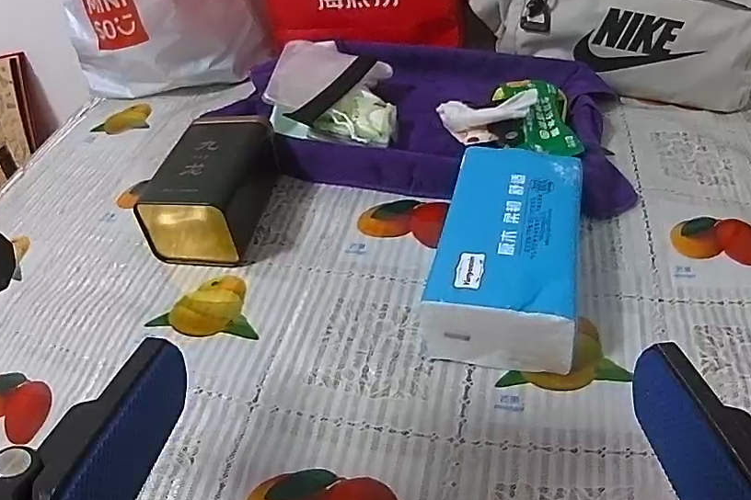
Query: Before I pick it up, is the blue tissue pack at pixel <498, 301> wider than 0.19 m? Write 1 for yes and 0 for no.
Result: 0
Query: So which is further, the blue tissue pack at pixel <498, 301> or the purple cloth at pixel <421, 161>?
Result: The purple cloth
